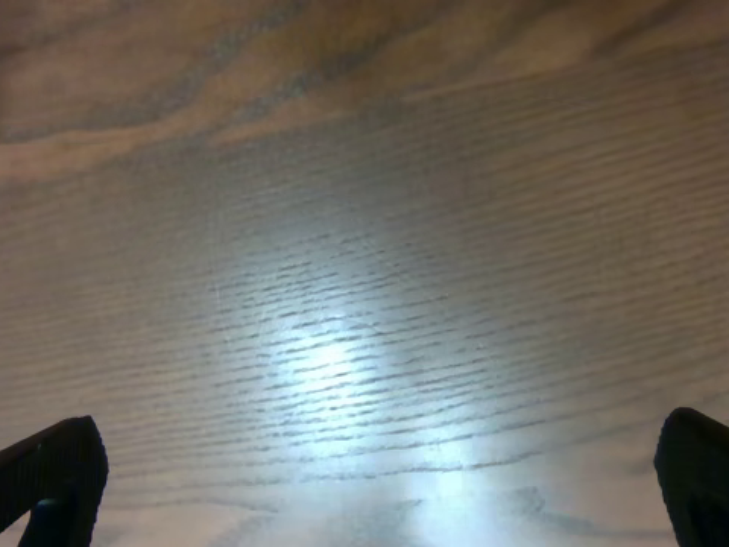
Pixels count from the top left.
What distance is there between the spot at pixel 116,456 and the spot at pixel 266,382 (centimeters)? ~9.4 centimeters
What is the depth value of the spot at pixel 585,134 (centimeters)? ~17.3 centimeters
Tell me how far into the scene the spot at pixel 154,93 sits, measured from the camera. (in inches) ~7.5 inches
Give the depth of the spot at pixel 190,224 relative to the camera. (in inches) ~8.1 inches
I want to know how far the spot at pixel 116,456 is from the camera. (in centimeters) ~25.3 centimeters
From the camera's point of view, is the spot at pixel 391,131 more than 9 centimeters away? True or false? true
